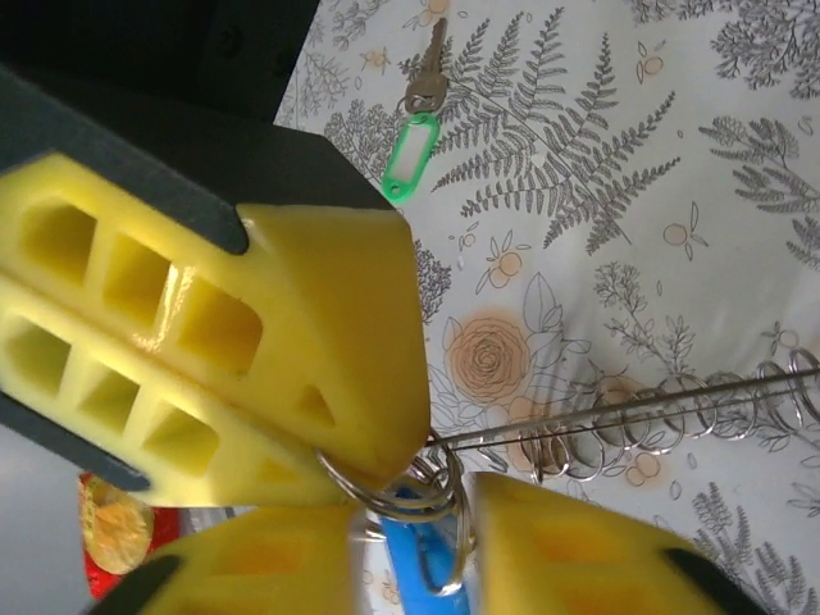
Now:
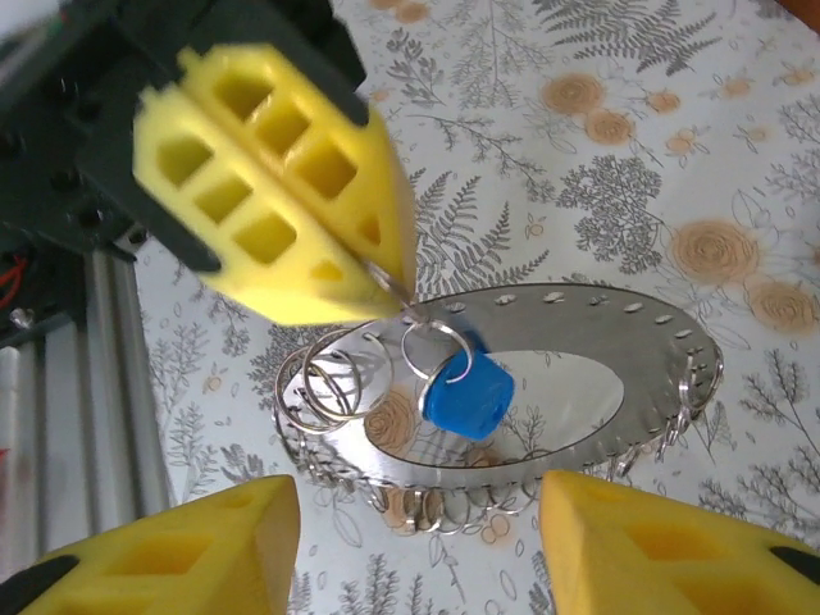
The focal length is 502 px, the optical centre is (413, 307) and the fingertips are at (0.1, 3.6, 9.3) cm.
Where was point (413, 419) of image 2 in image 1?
[527, 350]
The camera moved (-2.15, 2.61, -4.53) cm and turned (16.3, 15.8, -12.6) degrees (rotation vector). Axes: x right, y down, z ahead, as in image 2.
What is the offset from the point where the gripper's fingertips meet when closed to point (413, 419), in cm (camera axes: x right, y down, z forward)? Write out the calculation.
Match in image 1: (527, 350)
Lens distortion: small
Without the rotation = (527, 350) rotated by (-16.3, -15.8, 12.6) degrees = (361, 509)
Shift in y = 509 − 419 = 90 px
Pixels from centre = 509 − 307 = 202 px
Depth = (focal length × move down − pixels from centre × move ahead) / shift = (502 × 2.61 − 202 × (-4.53)) / 90 = (1310.22 − (-915.06)) / 90 = 2225.28 / 90 = 24.7 cm
Right of the camera = (x − centre x) × depth / focal length = (413 − 413) × 24.7 / 502 = 0.0 cm
Down from the camera = (y − centre y) × depth / focal length = (419 − 307) × 24.7 / 502 = 5.5 cm
From the fingertips = (right, down, depth) − fingertips = (0.0, 5.5, 24.7) − (0.1, 3.6, 9.3) = (-0.1, 1.9, 15.4) cm
Between the fingers? no
